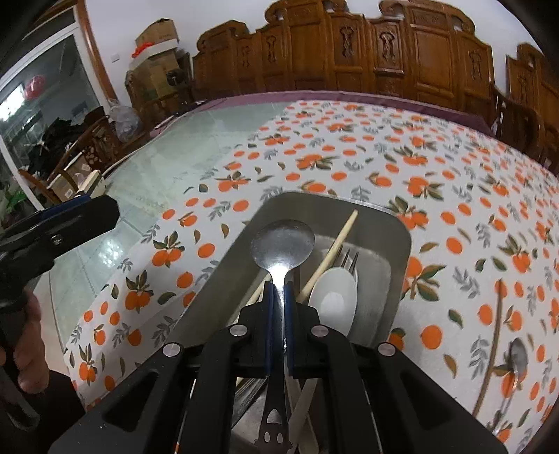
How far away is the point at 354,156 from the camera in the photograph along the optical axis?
29.8 cm

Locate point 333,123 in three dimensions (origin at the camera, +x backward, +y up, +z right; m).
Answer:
(-0.391, 0.232, 0.114)

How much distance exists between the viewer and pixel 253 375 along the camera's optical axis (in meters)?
0.066

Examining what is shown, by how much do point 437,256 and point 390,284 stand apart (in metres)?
0.066

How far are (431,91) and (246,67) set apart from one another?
1159 millimetres

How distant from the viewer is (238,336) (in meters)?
0.075

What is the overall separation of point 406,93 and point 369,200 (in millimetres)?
1005

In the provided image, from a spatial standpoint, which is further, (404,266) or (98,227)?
(404,266)

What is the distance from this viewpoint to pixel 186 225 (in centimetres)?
27.3

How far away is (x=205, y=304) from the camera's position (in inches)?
5.67

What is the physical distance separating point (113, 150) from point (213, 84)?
36.11 inches

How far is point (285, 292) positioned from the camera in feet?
0.361

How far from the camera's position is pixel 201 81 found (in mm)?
1382

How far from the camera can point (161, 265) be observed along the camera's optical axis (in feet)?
0.770

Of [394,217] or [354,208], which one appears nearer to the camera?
[394,217]

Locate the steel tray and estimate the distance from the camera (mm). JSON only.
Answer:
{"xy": [398, 241], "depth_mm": 146}

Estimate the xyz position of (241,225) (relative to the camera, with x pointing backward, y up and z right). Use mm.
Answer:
(-249, 12, -42)
